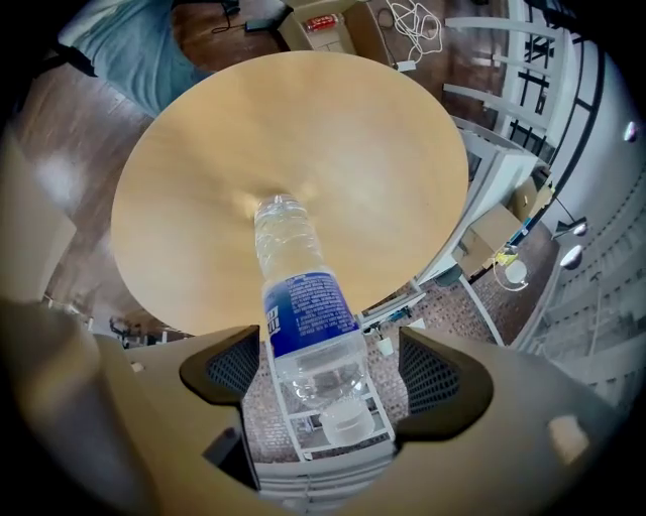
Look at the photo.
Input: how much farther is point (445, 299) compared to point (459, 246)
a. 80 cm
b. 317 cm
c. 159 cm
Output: c
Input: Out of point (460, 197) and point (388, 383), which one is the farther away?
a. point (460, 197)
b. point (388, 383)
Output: b
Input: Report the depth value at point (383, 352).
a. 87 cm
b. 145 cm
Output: b
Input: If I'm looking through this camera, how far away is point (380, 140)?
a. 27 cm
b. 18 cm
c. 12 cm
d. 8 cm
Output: b
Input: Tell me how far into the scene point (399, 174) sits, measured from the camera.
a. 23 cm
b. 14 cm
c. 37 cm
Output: a
